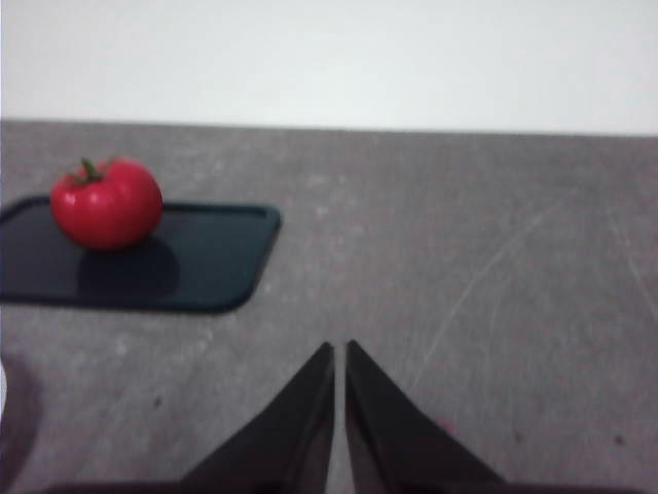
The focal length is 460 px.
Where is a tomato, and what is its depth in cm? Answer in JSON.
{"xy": [106, 206], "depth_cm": 35.6}
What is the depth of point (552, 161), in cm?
58.9
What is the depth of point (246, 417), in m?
0.254
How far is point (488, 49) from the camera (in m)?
0.637
